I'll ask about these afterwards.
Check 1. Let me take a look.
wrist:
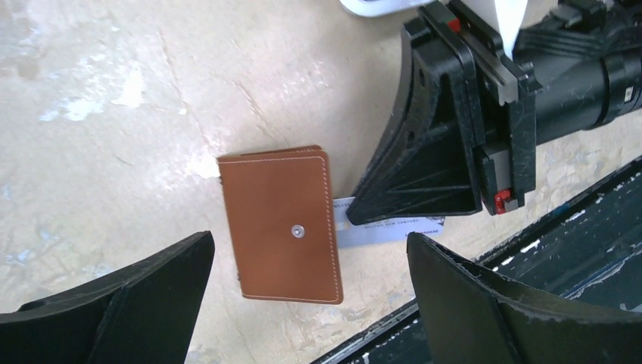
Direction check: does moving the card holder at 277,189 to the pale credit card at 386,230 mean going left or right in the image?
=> Right.
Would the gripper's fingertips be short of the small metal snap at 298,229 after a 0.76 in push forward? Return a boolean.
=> True
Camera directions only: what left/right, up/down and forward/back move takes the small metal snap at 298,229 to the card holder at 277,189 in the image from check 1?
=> 0.5 in left, 1.1 in up, 0.1 in back.
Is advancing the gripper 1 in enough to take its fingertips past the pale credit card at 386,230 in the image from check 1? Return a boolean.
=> False
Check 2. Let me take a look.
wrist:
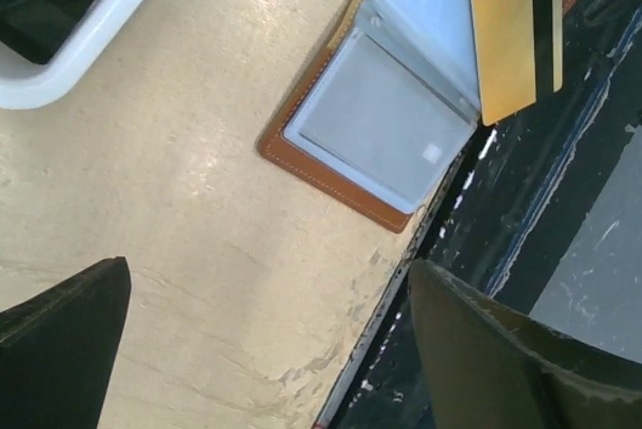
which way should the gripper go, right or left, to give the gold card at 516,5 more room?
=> Left.
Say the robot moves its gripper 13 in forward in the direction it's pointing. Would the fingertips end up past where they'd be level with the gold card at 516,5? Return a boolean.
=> True
